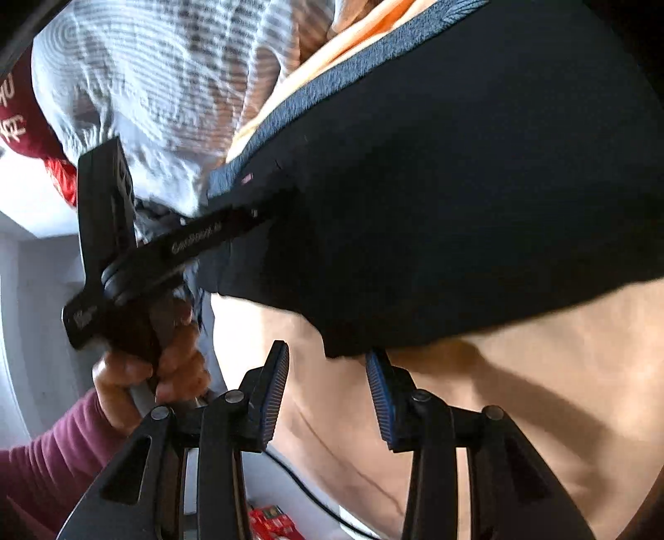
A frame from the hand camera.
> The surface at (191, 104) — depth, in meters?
0.260 m
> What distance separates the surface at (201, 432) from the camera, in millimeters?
56 mm
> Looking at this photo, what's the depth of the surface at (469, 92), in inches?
3.0 in
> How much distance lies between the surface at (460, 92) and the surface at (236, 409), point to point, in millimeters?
152 mm
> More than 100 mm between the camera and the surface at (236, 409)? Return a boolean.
false
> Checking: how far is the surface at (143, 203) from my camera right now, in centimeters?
55.9 cm
